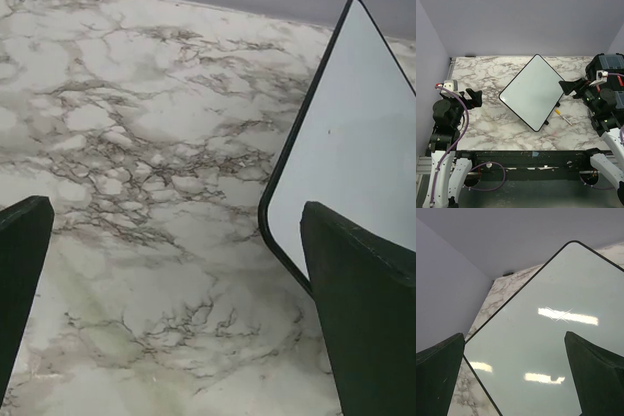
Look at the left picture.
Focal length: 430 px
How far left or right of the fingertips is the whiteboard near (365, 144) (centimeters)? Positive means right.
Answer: 19.3
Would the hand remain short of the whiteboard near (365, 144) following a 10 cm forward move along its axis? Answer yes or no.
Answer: yes
